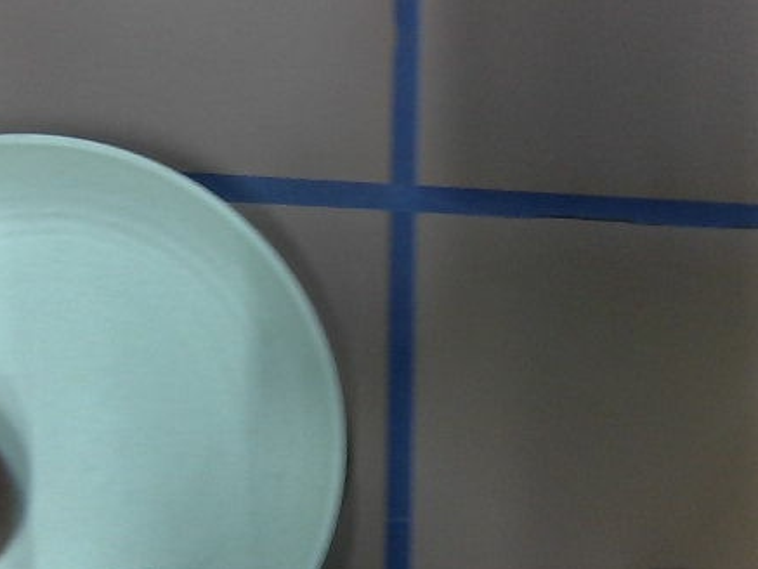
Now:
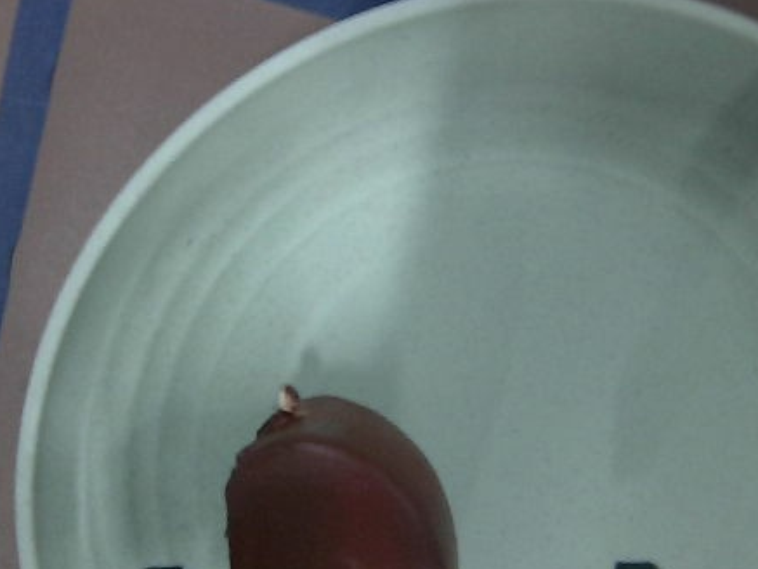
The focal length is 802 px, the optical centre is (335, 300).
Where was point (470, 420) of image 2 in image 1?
[22, 403]
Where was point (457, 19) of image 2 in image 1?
out of view
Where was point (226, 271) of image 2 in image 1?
out of view
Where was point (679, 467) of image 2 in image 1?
[164, 405]
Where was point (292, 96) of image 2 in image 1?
out of view
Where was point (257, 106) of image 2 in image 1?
out of view
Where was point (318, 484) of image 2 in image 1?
out of view
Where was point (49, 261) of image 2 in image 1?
out of view
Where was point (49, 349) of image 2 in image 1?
out of view
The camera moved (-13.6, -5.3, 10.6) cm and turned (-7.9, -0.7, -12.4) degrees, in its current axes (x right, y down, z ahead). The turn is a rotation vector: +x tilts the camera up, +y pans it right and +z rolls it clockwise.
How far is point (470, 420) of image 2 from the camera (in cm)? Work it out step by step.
In image 1: (22, 403)
Lens distortion: small
Without the rotation = (22, 403) rotated by (7.9, 0.7, 12.4) degrees = (31, 225)
Shift in x = 31 - 470 = -439 px
Pixels from centre = 31 - 335 = -304 px
Depth = (focal length * move right - pixels from centre * move ahead) / shift = (802 * (-13.6) - (-304) * 10.6) / (-439) = (-10907.2 - (-3222.4)) / (-439) = -7684.8 / (-439) = 17.5 cm
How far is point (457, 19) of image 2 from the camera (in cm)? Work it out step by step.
In image 1: out of view, so can't triangulate
Depth by eye: about 14.3 cm
